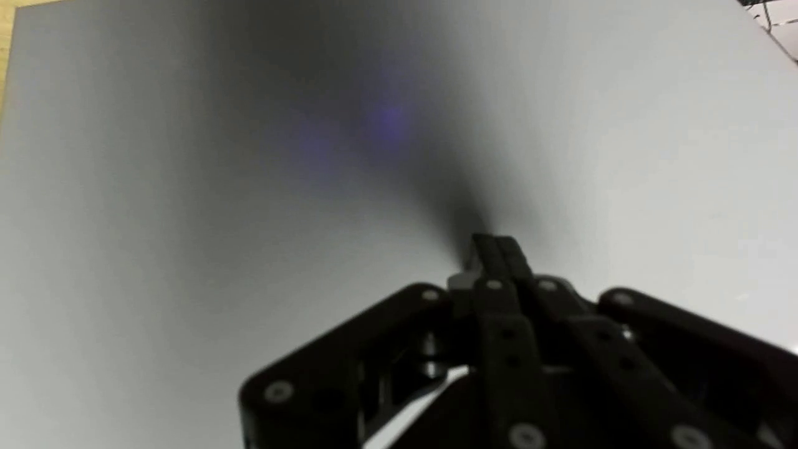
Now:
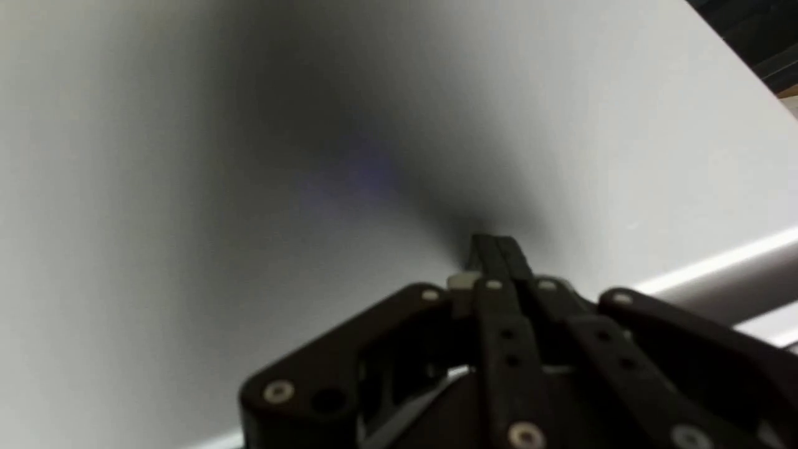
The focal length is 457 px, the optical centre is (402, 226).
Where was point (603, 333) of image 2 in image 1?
on the gripper
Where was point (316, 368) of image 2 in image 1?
on the gripper
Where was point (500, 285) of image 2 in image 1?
on the gripper
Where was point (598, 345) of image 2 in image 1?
on the gripper
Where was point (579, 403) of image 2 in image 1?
on the gripper
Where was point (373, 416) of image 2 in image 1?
on the gripper
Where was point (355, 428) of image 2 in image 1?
on the gripper
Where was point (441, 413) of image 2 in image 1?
on the gripper
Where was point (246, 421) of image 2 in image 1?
on the gripper
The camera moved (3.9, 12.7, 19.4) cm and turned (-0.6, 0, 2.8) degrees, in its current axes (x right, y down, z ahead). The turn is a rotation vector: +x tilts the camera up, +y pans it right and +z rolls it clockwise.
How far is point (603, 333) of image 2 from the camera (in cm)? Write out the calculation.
Same point in image 1: it moves with the camera, so can't triangulate
Estimated depth: about 9.9 cm
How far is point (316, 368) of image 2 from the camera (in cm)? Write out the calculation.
Same point in image 1: it moves with the camera, so can't triangulate
Estimated depth: about 9.3 cm
